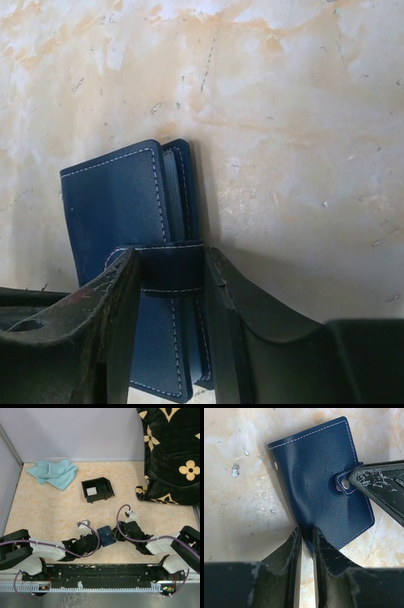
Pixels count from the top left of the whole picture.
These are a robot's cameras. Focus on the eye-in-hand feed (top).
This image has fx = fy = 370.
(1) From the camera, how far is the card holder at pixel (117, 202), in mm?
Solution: 161
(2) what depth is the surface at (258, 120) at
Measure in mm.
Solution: 140
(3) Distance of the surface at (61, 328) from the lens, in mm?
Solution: 70
